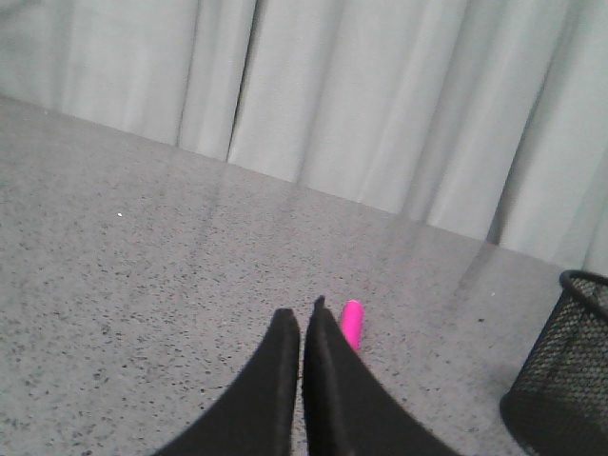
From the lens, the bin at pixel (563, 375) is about 27.5 cm away.
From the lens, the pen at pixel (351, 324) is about 32.0 cm away.
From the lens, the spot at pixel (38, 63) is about 62.3 cm away.
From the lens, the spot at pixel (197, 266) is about 35.7 cm away.
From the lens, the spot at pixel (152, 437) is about 20.7 cm away.
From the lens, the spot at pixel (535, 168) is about 66.3 cm away.
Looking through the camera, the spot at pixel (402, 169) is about 66.0 cm away.
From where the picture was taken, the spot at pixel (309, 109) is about 63.6 cm away.
